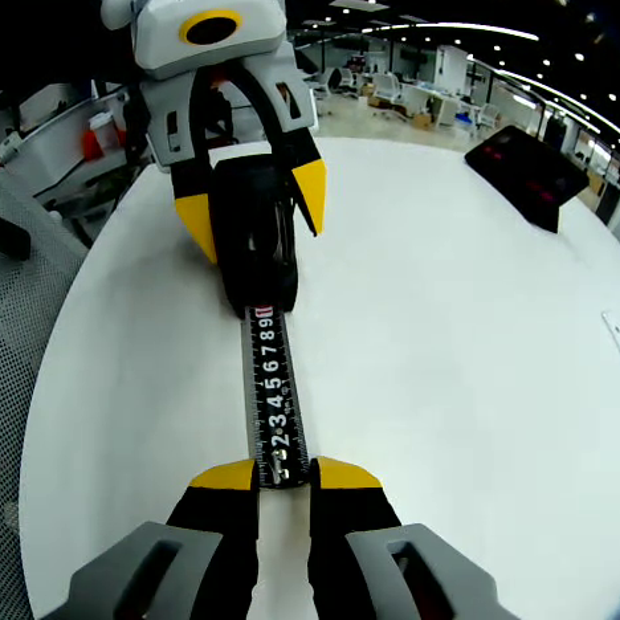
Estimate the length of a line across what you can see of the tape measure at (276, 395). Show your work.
True size ≈ 2.4 cm
Endpoints: (247, 401), (296, 392)
Apparent size = sqrt((296 - 247)^2 + (401 - 392)^2) = 50 px
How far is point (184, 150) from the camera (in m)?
0.132
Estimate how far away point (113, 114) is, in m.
0.672
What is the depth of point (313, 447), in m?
0.130
